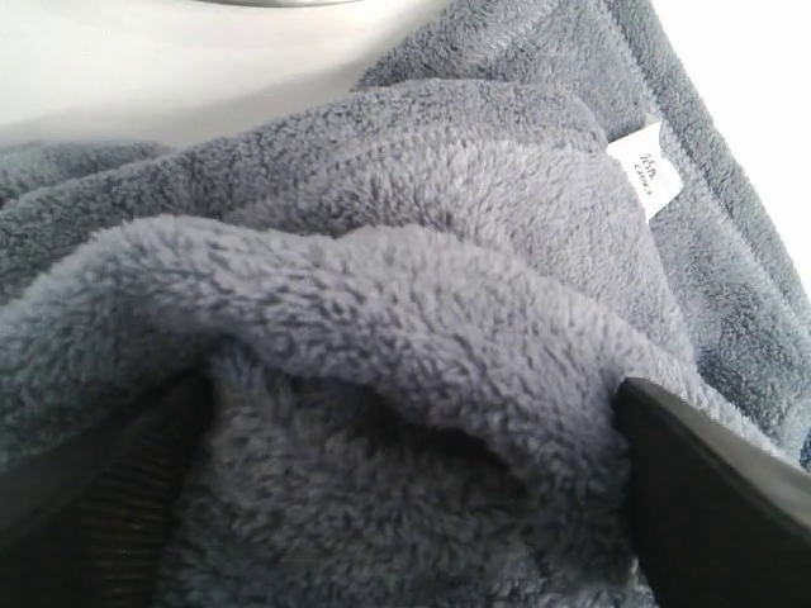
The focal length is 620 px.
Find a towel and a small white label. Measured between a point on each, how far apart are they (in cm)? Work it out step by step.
Towel: at (418, 290), depth ≈ 9.6 cm
Small white label: at (646, 171), depth ≈ 21.2 cm
Difference in the image plane ≈ 8.8 cm
Depth difference = 21.2 − 9.6 = 11.6 cm
Straight-line distance = √(difference in the image plane² + depth difference²) = √(8.8² + 11.6²) = 14.6 cm
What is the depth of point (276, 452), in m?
0.093
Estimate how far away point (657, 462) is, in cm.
10.1
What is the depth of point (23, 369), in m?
0.089
